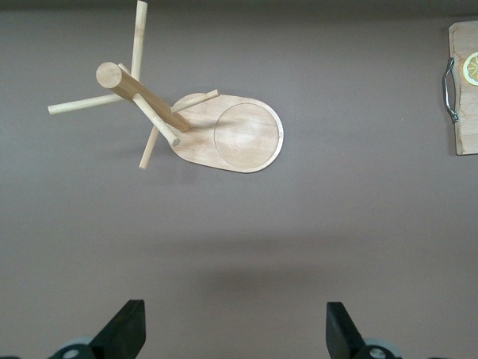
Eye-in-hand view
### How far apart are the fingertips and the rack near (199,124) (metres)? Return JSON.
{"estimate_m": 0.448}

